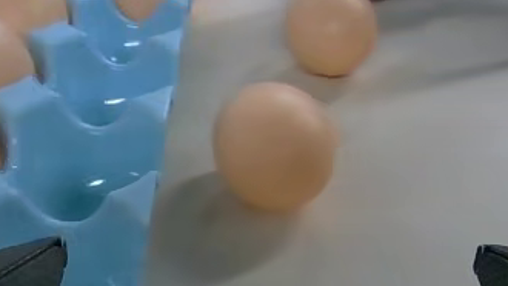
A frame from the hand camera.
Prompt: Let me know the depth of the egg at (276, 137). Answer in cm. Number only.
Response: 20.0

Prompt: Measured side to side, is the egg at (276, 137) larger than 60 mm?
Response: No

